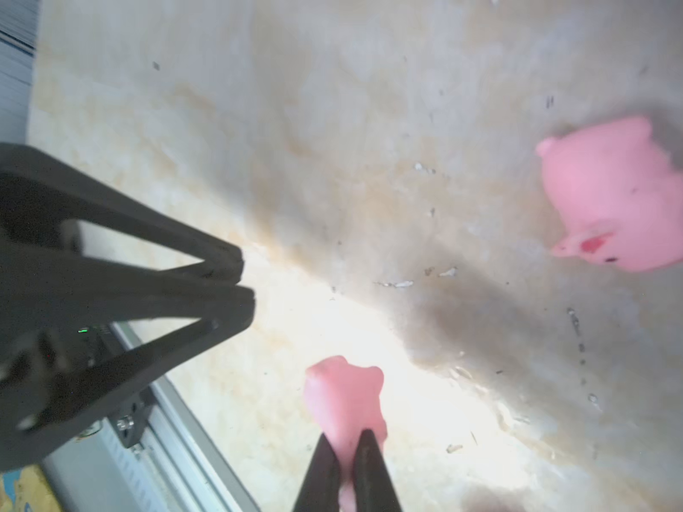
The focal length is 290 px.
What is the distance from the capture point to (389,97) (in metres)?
0.139

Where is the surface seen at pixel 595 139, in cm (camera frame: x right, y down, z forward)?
(7.6, -3.2, 8.5)

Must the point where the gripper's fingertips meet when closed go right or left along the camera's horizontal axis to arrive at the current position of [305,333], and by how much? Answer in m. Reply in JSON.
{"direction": "left", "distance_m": 0.029}

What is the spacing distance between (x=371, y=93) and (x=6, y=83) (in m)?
0.493

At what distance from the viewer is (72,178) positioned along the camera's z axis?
93 mm

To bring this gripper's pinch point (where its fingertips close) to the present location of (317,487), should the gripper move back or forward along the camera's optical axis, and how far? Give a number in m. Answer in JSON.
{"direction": "back", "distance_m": 0.027}

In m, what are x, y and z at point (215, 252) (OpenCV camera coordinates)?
(-0.051, -0.001, 0.118)

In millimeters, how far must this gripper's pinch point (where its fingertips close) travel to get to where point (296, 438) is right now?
112

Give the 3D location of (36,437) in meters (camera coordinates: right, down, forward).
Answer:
(-0.087, 0.048, 0.082)

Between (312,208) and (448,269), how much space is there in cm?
8.0

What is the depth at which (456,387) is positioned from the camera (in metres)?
0.131

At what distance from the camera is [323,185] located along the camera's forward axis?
16.0cm

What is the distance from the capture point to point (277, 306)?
18.2cm

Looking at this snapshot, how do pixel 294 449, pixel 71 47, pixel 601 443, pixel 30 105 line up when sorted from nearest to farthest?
pixel 601 443 → pixel 294 449 → pixel 71 47 → pixel 30 105

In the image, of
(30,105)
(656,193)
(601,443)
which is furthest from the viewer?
(30,105)

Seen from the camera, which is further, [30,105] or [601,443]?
[30,105]

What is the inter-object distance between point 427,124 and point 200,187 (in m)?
0.163

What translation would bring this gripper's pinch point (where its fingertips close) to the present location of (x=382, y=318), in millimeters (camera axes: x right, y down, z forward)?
(14, -24, 55)

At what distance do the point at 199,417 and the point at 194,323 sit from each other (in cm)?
17.1

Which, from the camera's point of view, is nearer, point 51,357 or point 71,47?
point 51,357

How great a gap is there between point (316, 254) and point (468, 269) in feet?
0.265

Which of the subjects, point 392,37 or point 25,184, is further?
point 392,37

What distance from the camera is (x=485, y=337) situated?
0.405 feet

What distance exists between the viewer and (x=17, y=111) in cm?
38.0

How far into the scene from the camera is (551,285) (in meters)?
0.111

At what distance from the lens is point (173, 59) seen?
0.216 metres
